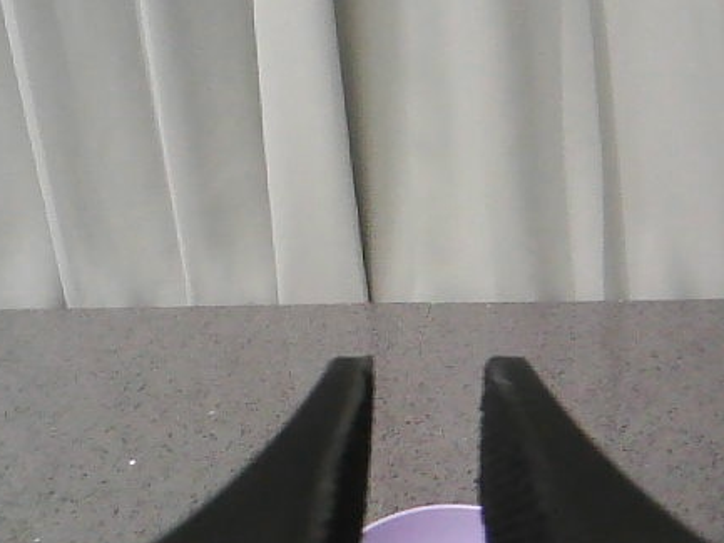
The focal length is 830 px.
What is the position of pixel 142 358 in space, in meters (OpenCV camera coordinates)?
(-0.198, 0.078, 0.787)

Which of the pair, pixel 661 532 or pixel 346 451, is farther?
pixel 346 451

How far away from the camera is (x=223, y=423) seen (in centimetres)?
66.6

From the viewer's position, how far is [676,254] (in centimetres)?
78.0

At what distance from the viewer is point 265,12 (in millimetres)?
754

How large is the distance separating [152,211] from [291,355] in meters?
0.23

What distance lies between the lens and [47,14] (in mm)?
791

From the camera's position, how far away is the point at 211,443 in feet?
2.10

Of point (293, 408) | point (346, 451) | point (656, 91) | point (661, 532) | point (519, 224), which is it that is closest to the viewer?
point (661, 532)

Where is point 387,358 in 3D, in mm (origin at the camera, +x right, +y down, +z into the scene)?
(22, 76, 735)

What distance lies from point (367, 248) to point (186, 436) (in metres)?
0.27

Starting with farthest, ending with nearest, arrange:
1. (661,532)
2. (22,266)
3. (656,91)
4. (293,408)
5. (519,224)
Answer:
(22,266)
(519,224)
(656,91)
(293,408)
(661,532)

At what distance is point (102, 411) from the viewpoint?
705mm

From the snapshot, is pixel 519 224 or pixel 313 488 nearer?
pixel 313 488

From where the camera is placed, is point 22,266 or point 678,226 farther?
point 22,266

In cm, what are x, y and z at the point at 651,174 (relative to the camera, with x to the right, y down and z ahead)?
(27.1, -9.0, 76.0)

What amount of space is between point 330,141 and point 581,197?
0.24m

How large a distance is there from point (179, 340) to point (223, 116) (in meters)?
0.22

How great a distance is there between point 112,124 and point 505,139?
38.3 centimetres

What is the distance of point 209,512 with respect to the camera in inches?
3.14

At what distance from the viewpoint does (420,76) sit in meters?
0.77

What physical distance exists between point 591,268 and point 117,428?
0.44m

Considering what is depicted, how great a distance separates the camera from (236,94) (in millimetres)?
800
